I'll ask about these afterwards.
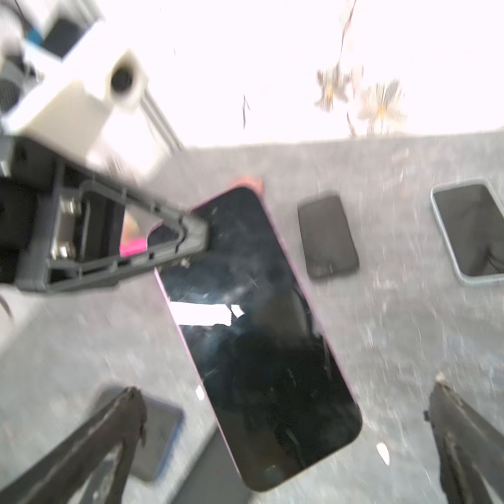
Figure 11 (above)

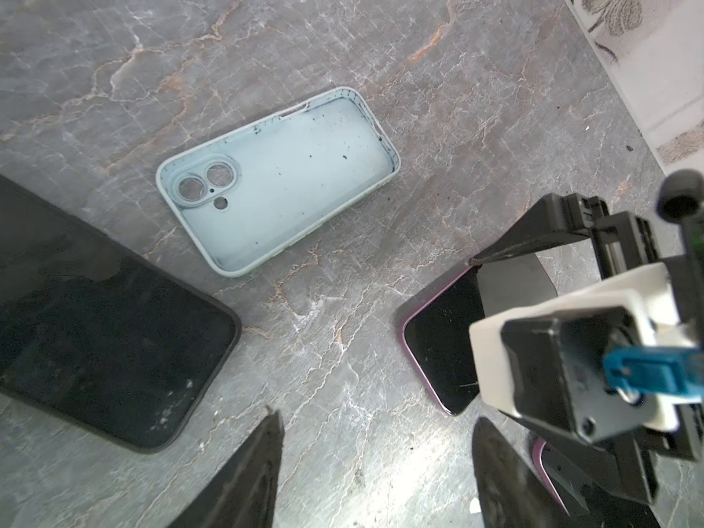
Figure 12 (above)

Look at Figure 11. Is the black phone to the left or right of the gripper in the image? right
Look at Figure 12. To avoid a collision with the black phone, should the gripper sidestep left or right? right
